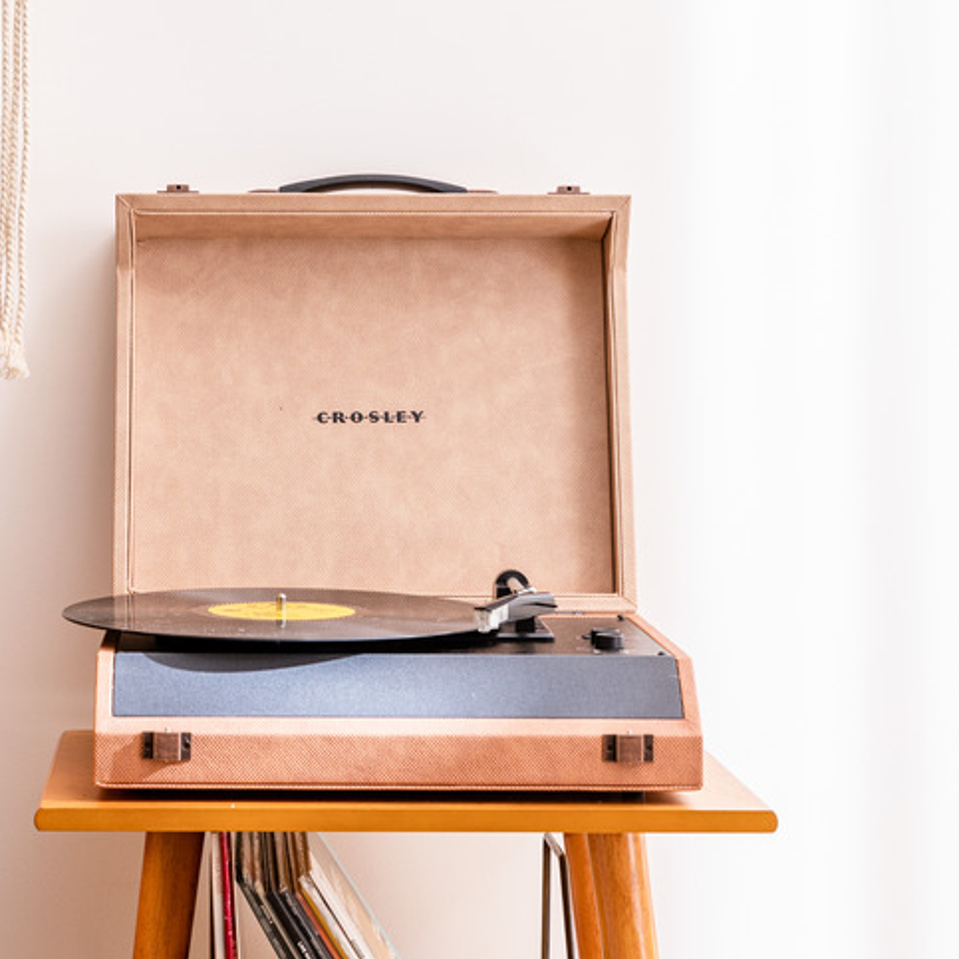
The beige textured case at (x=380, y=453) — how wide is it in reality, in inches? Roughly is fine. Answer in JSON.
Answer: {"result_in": 15}
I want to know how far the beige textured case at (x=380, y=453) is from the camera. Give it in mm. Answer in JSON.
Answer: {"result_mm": 1640}
